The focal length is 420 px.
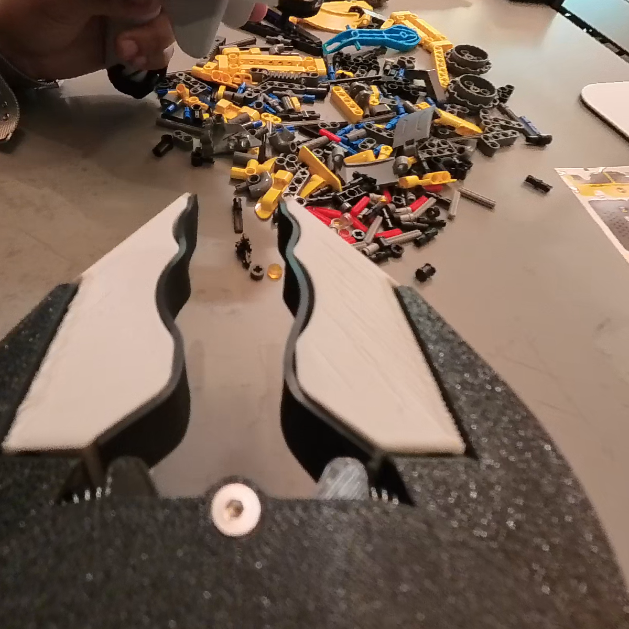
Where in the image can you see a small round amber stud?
(274,270)

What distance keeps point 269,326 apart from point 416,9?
1.384 ft

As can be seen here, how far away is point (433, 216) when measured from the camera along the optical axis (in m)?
0.261

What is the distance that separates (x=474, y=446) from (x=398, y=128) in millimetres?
267

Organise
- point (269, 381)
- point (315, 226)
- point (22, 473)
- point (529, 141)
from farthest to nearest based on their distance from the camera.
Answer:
point (529, 141) → point (269, 381) → point (315, 226) → point (22, 473)

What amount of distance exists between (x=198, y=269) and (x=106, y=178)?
0.298 ft

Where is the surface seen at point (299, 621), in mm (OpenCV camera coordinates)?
(-2, 30, 50)

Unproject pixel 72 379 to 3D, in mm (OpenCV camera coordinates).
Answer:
(-42, 11, 70)

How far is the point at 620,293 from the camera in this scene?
0.852ft

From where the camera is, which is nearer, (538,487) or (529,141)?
(538,487)

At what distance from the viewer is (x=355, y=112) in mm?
301

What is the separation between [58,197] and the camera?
0.720 feet

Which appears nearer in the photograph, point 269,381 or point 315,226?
point 315,226

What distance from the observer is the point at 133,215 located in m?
0.224

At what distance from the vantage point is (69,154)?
0.237 metres

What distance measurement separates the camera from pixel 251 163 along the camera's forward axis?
253 mm

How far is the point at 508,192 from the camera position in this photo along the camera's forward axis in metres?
0.290

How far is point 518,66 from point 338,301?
414 millimetres
